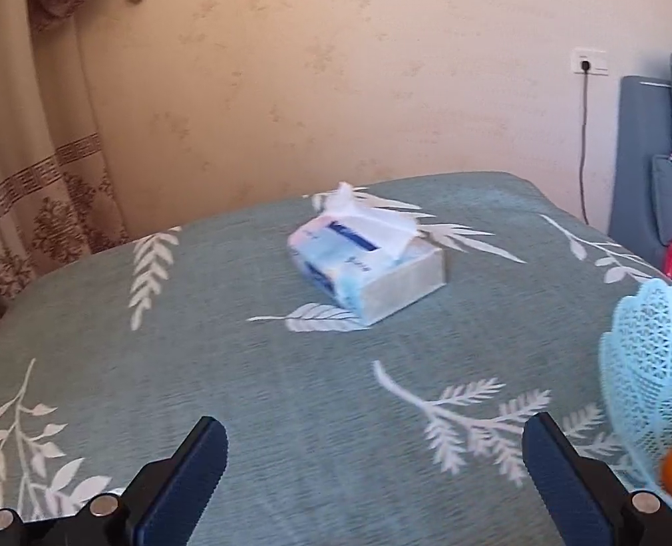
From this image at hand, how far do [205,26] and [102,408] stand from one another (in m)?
0.962

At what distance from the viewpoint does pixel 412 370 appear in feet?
0.956

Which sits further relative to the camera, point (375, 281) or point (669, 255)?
point (669, 255)

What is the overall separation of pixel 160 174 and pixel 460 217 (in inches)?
34.10

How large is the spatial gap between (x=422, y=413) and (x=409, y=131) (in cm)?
101.2

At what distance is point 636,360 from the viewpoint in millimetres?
230

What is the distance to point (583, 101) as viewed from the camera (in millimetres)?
1157

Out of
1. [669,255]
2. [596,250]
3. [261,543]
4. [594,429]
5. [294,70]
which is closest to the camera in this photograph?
[261,543]

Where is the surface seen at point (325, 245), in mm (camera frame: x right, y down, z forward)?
(-10, -25, 377)

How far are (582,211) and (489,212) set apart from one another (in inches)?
46.32

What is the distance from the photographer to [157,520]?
0.066 meters

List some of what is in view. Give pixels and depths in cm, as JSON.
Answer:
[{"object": "tissue box", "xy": [366, 266], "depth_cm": 33.2}, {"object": "worktop", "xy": [259, 392], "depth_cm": 29.3}]

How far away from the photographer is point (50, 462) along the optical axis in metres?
0.247

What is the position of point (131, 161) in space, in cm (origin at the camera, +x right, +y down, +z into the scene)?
(-56.4, -31.1, 99.9)

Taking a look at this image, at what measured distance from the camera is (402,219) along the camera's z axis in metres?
0.342

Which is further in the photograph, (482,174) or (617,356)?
(482,174)

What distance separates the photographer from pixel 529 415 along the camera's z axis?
0.241m

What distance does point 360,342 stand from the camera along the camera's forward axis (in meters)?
0.323
